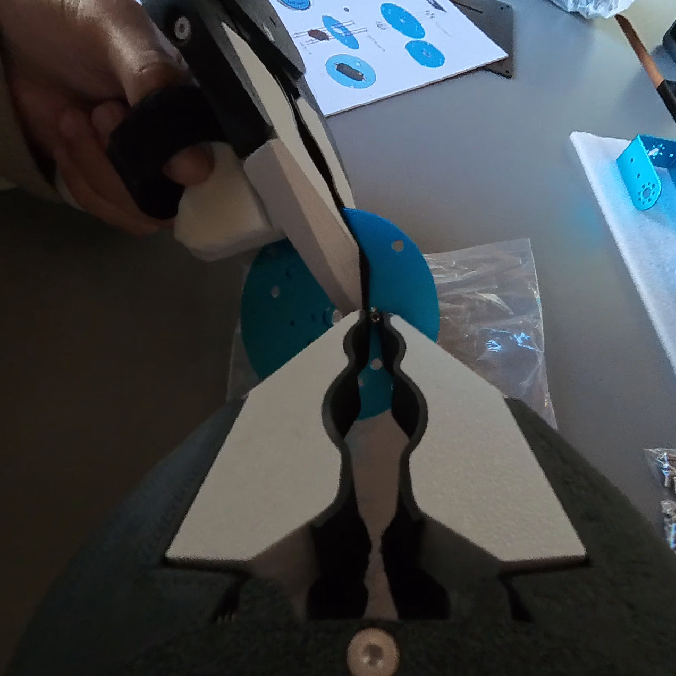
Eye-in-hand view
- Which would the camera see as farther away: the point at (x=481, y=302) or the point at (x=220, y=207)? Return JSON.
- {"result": "point at (x=481, y=302)"}
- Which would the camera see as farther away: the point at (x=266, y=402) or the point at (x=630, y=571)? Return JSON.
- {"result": "point at (x=266, y=402)"}
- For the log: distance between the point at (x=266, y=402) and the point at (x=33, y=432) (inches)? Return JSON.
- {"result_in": 5.8}
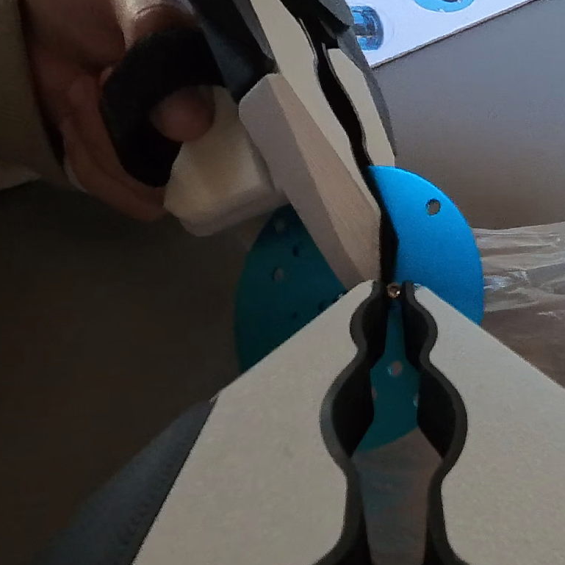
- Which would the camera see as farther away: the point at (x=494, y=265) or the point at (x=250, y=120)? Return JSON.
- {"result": "point at (x=494, y=265)"}
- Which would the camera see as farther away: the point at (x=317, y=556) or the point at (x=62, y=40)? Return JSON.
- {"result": "point at (x=62, y=40)"}
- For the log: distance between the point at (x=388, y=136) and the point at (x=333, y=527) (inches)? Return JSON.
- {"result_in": 6.3}
